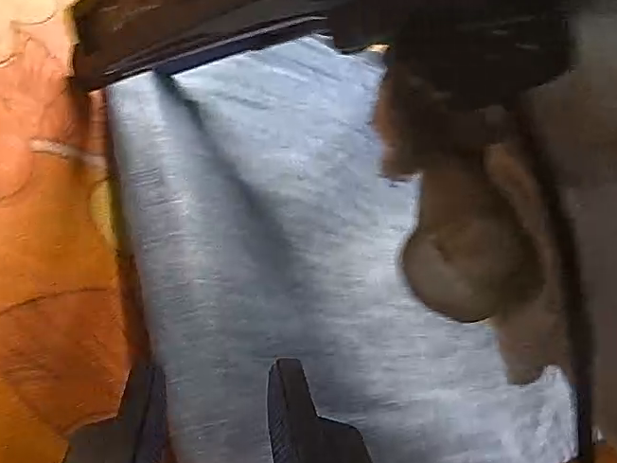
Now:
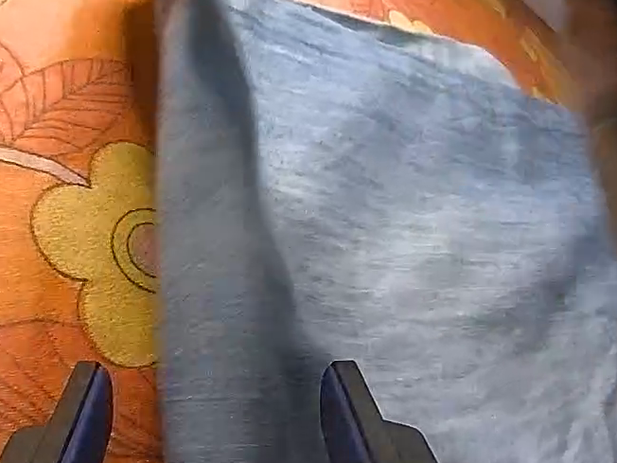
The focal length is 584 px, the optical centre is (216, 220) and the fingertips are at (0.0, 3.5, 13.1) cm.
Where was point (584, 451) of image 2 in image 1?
[554, 429]
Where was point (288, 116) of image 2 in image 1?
[291, 129]
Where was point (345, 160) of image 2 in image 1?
[341, 168]
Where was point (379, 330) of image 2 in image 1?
[370, 313]
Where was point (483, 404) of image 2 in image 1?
[462, 381]
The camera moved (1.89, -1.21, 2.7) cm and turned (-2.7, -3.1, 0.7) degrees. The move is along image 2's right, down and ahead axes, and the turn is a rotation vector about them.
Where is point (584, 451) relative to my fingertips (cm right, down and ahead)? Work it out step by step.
Same point in image 1: (554, 429)
Lens distortion: too large to triangulate
Depth ~ 22.2 cm
Right of the camera ~ 17.6 cm
Down from the camera ~ 11.0 cm
Offset = (right, down, depth) - fingertips = (17.6, 11.0, 22.2) - (0.0, 3.5, 13.1) = (17.6, 7.5, 9.1) cm
If I closed now, would that point be between the fingertips? no
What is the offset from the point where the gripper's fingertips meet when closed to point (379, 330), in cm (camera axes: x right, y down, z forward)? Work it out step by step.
Same point in image 1: (370, 313)
Lens distortion: small
Corrected for the turn = (370, 313) rotated by (2.7, 3.1, -0.7) degrees = (404, 284)
Shift in y = 284 - 330 = -46 px
Pixels from centre = 284 - 220 = 64 px
Depth = (focal length * move down - pixels from centre * move ahead) / shift = (584 * (-1.21) - 64 * 2.7) / (-46) = (-706.64 - 172.8) / (-46) = -879.44 / (-46) = 19.1 cm
Right of the camera ~ 5.6 cm
Down from the camera ~ 3.8 cm
Offset = (right, down, depth) - fingertips = (5.6, 3.8, 19.1) - (0.0, 3.5, 13.1) = (5.6, 0.3, 6.0) cm
If I closed now, would that point be between the fingertips? no
